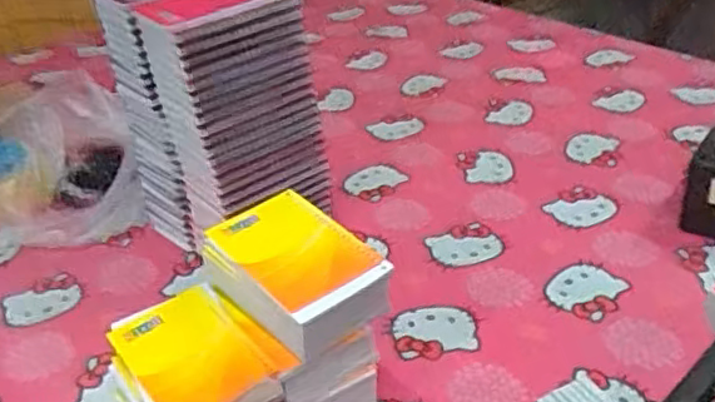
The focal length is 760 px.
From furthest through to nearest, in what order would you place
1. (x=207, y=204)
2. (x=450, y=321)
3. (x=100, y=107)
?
1. (x=100, y=107)
2. (x=207, y=204)
3. (x=450, y=321)

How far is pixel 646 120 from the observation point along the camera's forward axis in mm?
1046

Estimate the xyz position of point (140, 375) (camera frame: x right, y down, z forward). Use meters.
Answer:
(-0.156, 0.126, 0.561)

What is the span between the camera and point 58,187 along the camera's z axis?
0.989 m

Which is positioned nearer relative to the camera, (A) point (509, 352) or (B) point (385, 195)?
(A) point (509, 352)

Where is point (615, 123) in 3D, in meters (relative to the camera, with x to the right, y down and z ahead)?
(0.364, -0.109, 1.047)

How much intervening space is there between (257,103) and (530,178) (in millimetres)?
368

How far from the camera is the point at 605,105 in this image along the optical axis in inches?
42.50

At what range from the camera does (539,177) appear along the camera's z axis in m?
0.932

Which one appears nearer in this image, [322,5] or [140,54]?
[140,54]

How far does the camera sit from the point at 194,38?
0.669m

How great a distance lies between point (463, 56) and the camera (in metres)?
1.309

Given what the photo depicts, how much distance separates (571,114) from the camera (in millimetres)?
1068

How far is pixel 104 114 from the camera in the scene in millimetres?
1087

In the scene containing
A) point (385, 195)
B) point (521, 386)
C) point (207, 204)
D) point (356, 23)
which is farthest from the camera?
point (356, 23)

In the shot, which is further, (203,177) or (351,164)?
(351,164)

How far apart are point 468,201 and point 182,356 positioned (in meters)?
0.441

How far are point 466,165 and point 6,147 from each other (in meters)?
0.589

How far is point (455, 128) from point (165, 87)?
1.502 ft

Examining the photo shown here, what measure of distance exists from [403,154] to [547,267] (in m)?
0.301

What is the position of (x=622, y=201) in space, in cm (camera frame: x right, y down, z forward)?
(31.1, 0.0, 87.2)

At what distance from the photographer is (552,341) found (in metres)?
0.695

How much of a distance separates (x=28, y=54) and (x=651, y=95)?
1109 millimetres
